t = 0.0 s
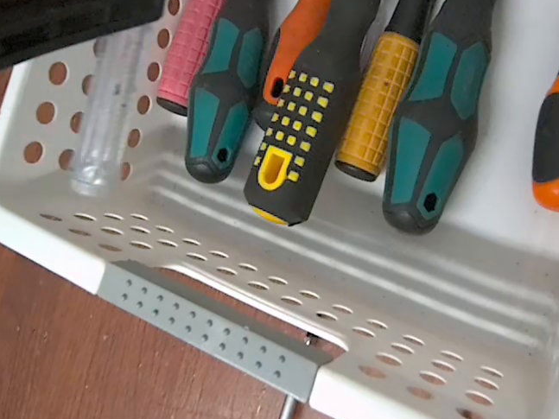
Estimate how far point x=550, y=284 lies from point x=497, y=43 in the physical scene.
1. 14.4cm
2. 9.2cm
2. 9.2cm

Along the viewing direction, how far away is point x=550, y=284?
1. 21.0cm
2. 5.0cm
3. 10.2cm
1. 21.0cm

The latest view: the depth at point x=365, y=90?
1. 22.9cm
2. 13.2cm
1. 22.9cm

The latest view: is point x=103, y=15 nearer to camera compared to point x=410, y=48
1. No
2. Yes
2. Yes

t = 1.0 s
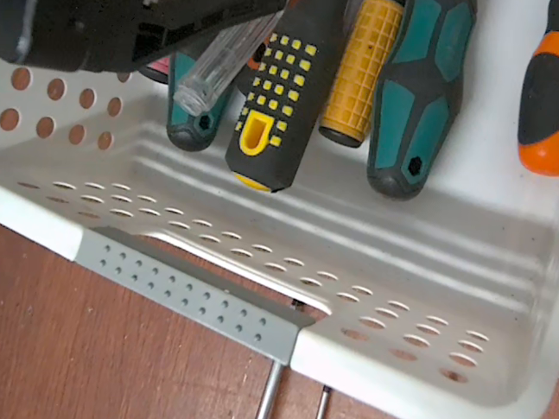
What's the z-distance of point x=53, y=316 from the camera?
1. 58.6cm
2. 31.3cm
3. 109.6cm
2. 31.3cm

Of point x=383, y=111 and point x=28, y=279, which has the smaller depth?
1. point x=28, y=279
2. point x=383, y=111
2. point x=383, y=111

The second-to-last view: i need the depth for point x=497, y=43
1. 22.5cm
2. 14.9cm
1. 22.5cm

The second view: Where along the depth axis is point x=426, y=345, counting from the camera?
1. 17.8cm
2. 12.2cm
1. 17.8cm

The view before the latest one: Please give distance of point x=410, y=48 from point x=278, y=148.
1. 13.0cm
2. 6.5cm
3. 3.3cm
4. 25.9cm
2. 6.5cm

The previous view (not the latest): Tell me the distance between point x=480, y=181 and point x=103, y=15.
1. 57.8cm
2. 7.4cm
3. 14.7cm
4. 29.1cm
3. 14.7cm

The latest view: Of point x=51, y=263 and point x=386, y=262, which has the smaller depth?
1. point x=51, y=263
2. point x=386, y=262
2. point x=386, y=262

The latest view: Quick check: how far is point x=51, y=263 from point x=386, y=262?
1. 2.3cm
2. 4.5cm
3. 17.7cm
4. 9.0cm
3. 17.7cm

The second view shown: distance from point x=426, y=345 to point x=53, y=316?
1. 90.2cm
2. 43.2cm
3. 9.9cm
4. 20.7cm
4. 20.7cm

